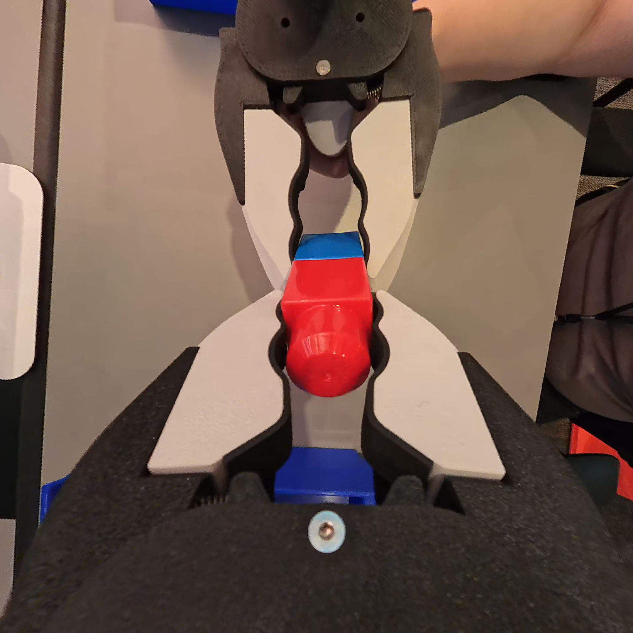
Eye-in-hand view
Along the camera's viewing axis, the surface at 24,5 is 32.3 centimeters out.
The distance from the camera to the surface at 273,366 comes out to 8.8 centimeters.
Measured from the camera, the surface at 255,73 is 13.6 centimeters away.
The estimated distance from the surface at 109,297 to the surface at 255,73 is 30.6 centimeters.
